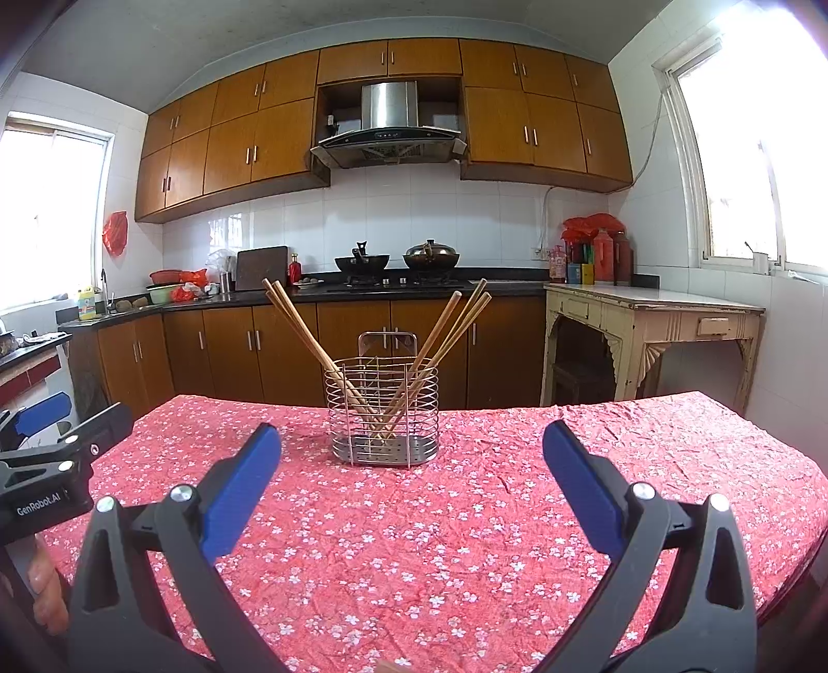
the pot @ (429, 255), width
Use cm.

17.4

What is the direct line distance between the basket @ (366, 435) and the pink flowered cloth @ (461, 561) in cm?

26.1

Which is the closer of the two, the pot @ (429, 255) or the basket?

basket

So how far away from us is the pink flowered cloth in this picture in cm?

22.8

